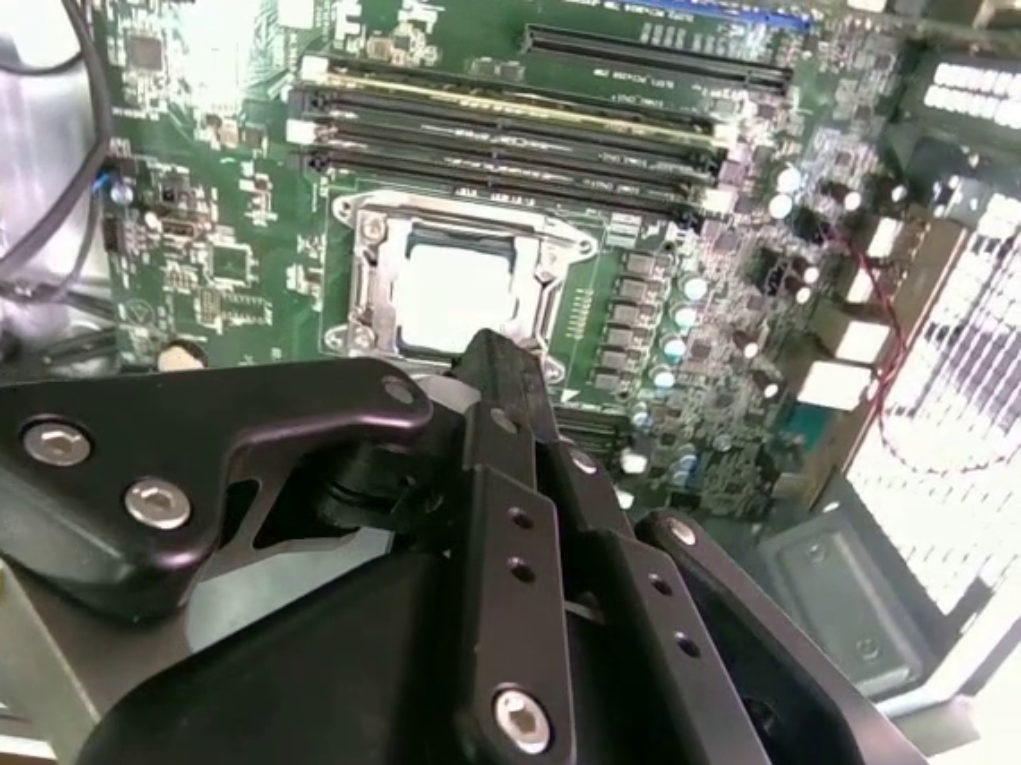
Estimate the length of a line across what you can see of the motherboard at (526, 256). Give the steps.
True size: about 30.4 cm
Edge pixels: (111, 256), (892, 256)
Apparent size = 892 - 111 = 781 px
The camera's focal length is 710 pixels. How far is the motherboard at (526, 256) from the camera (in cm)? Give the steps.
Distance from the camera = focal length * true size / apparent size = 710 * 30.4 / 781 = 27.6 cm
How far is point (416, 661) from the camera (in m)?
0.08
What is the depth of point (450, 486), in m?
0.11
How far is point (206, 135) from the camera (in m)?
0.27
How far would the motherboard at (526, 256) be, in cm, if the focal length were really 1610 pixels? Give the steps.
Distance from the camera = focal length * true size / apparent size = 1610 * 30.4 / 781 = 62.7 cm
